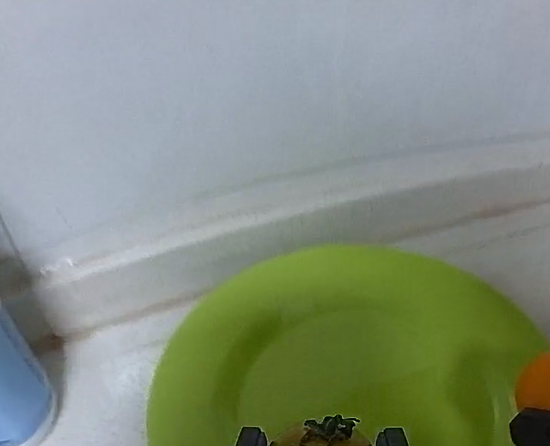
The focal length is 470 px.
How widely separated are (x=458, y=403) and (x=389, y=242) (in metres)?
0.14

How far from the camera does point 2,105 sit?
204 mm

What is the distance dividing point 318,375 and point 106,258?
0.14m

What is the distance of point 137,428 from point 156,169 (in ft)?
0.47

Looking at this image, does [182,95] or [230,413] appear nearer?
[230,413]

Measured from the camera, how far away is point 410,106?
29.3 centimetres

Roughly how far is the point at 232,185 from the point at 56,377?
16.1 centimetres

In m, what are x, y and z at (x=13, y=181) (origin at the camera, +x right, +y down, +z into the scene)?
(-0.143, -0.030, 0.228)

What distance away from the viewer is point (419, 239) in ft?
1.10

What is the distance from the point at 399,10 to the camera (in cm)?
25.0

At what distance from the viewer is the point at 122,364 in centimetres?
26.0

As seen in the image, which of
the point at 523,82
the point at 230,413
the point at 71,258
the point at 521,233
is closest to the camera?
the point at 230,413

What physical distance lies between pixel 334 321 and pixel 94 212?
6.13 inches

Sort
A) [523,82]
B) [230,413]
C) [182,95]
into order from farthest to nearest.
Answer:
1. [523,82]
2. [182,95]
3. [230,413]

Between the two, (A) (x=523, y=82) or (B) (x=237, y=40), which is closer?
(B) (x=237, y=40)

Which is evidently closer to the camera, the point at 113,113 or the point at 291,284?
the point at 113,113

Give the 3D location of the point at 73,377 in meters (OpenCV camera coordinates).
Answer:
(-0.125, 0.088, 0.254)

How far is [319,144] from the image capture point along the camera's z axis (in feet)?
0.95

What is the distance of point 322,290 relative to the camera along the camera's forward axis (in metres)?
0.28

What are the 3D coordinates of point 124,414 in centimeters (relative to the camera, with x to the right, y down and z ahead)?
(-8.6, 10.2, 23.1)

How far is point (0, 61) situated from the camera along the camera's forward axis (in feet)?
0.63

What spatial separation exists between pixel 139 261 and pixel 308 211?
0.11m

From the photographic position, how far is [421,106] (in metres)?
0.30
